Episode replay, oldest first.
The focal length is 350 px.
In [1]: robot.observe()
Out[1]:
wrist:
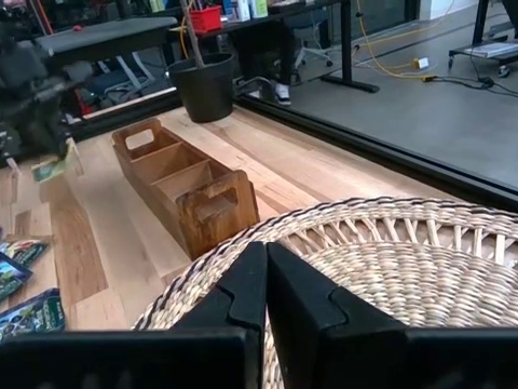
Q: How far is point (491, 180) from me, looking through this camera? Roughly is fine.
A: about 33 centimeters
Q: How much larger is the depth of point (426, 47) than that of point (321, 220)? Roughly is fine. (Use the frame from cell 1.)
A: about 341 centimeters
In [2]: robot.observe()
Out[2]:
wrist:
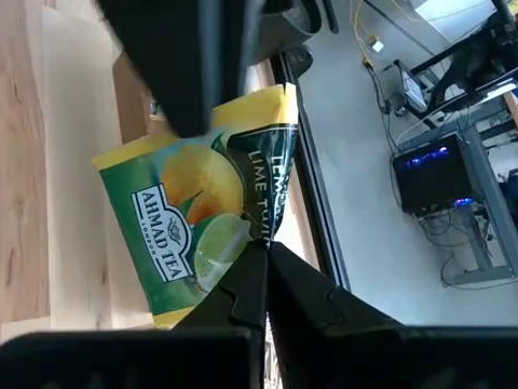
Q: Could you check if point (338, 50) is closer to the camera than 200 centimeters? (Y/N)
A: N
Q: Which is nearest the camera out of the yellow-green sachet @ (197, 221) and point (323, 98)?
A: the yellow-green sachet @ (197, 221)
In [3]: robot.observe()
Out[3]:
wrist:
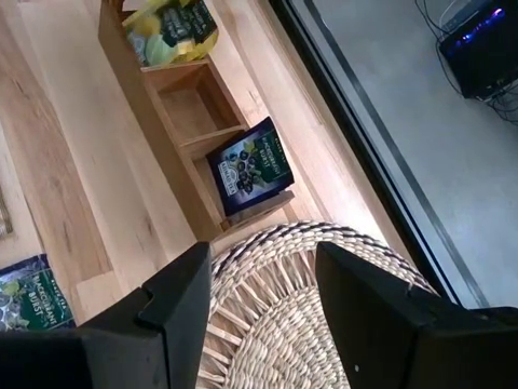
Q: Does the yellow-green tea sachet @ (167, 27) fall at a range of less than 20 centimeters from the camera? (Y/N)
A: N
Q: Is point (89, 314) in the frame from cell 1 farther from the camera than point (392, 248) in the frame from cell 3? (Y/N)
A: N
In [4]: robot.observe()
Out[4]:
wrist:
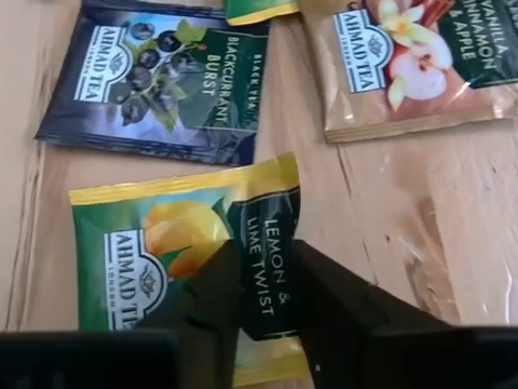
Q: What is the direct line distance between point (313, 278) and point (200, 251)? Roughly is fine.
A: about 4 centimeters
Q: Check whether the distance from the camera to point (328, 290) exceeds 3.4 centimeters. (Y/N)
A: Y
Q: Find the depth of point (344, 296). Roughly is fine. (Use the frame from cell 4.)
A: about 7 centimeters
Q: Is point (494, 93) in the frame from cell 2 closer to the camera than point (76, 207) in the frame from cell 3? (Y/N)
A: N
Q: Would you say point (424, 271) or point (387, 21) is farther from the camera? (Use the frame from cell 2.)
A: point (387, 21)
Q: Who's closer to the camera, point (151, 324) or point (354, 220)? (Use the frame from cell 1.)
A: point (151, 324)
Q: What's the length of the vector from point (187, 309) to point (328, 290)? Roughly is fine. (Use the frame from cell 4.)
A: about 3 centimeters
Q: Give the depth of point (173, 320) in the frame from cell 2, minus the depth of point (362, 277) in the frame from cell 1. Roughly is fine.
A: -15 centimeters
